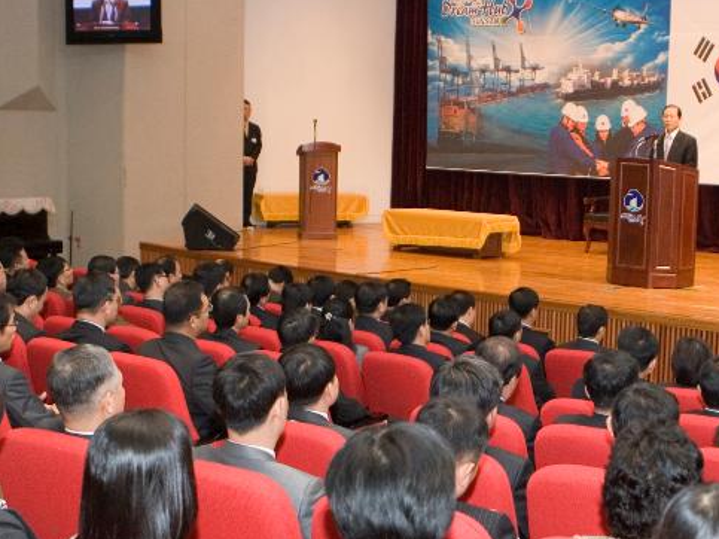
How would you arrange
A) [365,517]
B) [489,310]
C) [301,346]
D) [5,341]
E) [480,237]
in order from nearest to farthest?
[365,517] → [301,346] → [5,341] → [489,310] → [480,237]

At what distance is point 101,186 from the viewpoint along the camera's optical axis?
11928 millimetres

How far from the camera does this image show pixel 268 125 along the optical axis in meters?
14.1

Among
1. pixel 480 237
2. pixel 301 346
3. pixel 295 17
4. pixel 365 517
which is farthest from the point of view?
pixel 295 17

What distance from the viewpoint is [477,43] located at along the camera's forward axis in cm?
1361

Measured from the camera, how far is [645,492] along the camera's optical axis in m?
2.39

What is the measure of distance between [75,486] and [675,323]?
219 inches

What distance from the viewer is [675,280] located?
29.8 feet

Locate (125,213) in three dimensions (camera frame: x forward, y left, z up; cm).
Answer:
(1176, 212, 51)

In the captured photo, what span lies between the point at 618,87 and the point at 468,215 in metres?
2.30

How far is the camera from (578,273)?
10126 mm

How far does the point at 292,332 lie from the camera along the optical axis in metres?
5.00

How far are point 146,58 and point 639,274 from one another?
17.0ft

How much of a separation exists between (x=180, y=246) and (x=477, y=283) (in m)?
3.47

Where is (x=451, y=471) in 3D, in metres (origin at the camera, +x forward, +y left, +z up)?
(2.16, -0.16, -0.35)

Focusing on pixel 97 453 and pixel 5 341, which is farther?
pixel 5 341

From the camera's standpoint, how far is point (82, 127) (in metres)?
12.1

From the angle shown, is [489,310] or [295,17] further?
[295,17]

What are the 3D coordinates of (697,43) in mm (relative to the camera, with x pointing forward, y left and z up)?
(11757, -3182, 2120)

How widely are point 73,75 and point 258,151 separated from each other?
221 cm

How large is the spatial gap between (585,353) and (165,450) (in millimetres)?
3738

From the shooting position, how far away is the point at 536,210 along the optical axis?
45.2ft

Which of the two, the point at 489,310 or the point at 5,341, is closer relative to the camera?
the point at 5,341
